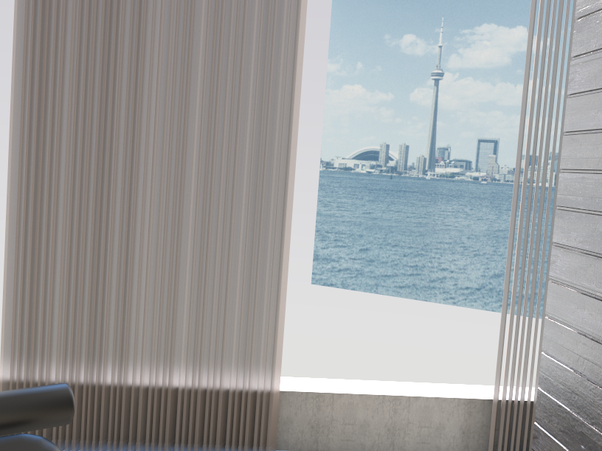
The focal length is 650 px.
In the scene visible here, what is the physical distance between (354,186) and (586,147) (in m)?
31.2

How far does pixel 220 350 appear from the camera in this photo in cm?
268

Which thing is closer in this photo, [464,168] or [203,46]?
[203,46]

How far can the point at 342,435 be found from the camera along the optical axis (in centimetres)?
284

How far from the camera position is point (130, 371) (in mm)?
2652

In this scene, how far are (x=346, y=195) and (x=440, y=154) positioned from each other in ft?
16.8

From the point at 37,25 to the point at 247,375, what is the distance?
1.62 metres

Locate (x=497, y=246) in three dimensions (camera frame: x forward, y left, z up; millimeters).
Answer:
(30655, -9073, -965)

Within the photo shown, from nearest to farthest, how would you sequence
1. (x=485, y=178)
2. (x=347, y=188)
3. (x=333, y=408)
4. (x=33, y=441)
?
(x=33, y=441), (x=333, y=408), (x=485, y=178), (x=347, y=188)

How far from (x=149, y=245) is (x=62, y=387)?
1.33 meters

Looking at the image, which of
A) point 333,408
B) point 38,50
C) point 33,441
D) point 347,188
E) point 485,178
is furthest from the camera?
point 347,188

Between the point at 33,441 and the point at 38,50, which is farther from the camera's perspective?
the point at 38,50

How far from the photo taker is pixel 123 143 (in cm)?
254

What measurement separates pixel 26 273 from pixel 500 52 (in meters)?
30.5

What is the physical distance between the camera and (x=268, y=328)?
2.68m

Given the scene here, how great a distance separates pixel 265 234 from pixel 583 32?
4.45 feet

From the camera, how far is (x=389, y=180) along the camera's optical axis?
3251cm

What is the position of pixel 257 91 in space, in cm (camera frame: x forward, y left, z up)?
(258, 17, 53)

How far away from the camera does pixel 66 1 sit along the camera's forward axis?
2.46m

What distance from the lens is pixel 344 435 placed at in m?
2.84

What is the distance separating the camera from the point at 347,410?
283 cm

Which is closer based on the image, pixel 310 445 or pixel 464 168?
pixel 310 445

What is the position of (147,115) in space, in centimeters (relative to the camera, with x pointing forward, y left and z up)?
(254, 60, 43)
